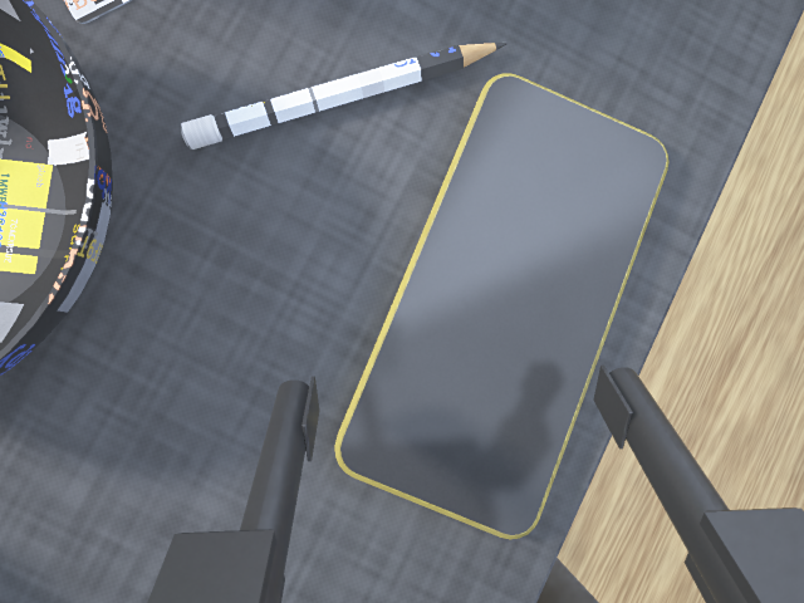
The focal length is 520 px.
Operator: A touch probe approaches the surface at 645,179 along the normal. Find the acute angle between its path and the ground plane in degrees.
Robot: 90 degrees
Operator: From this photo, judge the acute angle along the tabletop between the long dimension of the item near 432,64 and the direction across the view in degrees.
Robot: 19 degrees
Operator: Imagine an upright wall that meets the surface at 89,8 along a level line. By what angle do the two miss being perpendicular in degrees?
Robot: 0 degrees
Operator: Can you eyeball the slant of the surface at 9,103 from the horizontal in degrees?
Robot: 36 degrees
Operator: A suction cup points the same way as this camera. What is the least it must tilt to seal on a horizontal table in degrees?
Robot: 7 degrees
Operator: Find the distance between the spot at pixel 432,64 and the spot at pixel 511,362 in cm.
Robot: 11 centimeters
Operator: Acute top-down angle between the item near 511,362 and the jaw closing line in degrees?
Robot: 65 degrees
